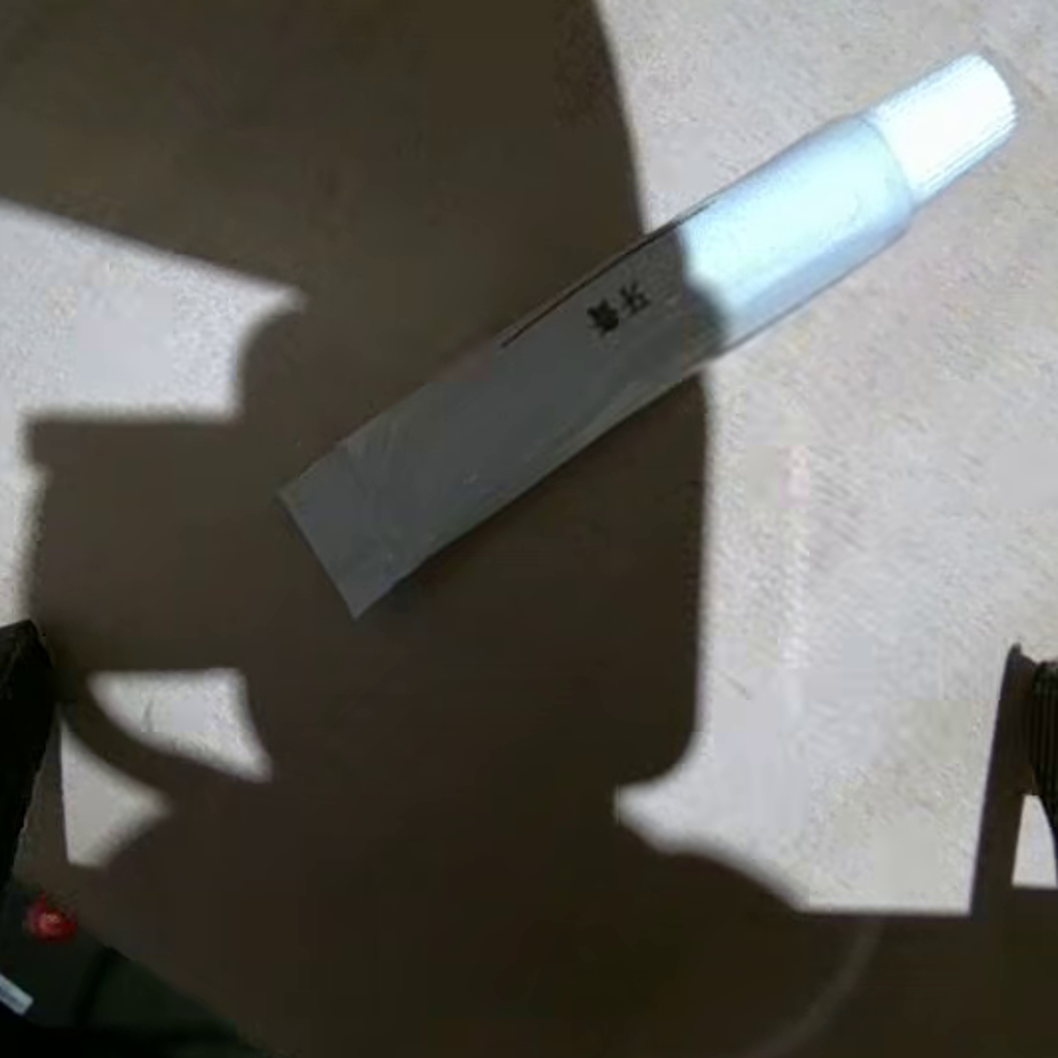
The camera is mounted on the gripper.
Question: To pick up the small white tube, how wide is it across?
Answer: 1.2 cm.

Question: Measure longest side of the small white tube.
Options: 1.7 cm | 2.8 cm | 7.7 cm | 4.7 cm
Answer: 7.7 cm

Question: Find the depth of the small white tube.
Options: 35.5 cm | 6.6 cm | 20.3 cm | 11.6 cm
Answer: 11.6 cm

